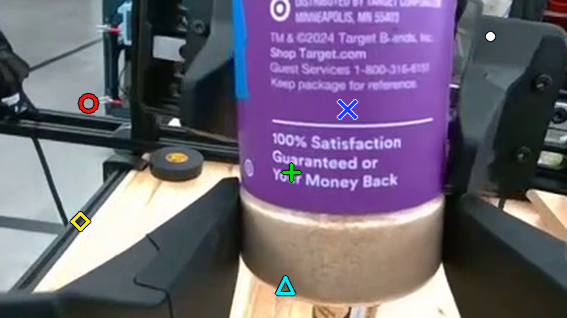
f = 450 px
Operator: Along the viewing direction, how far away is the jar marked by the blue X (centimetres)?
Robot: around 8.1 cm
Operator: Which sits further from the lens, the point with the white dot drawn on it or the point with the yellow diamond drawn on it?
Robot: the point with the yellow diamond drawn on it
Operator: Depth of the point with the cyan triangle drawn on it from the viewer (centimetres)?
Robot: around 9.4 cm
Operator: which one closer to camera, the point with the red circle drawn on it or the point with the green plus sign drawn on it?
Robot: the point with the green plus sign drawn on it
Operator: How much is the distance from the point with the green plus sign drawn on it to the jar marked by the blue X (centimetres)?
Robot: around 1.6 cm
